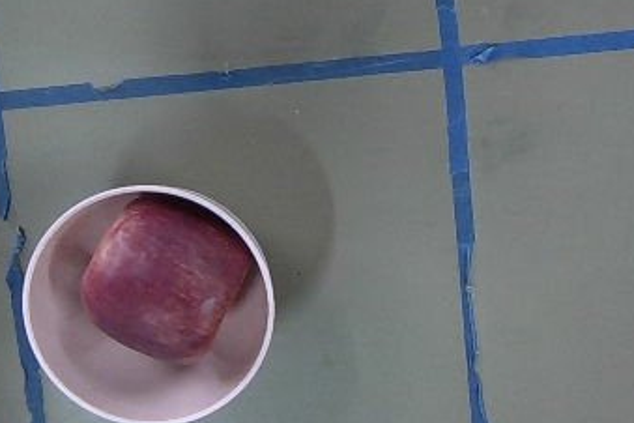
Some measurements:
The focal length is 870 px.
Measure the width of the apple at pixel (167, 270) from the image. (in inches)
2.7 in
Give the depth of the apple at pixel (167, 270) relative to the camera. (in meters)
0.421 m
